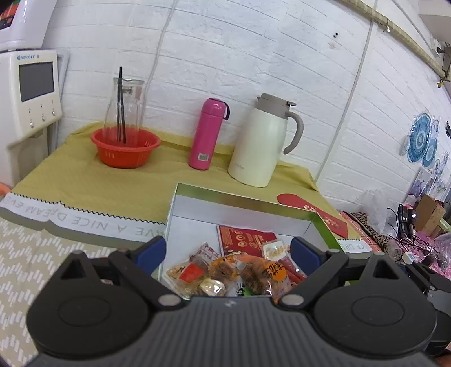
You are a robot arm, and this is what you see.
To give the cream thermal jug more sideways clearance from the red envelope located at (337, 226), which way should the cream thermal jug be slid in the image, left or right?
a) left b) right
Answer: a
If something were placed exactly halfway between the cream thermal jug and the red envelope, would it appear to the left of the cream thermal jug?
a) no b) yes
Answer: a
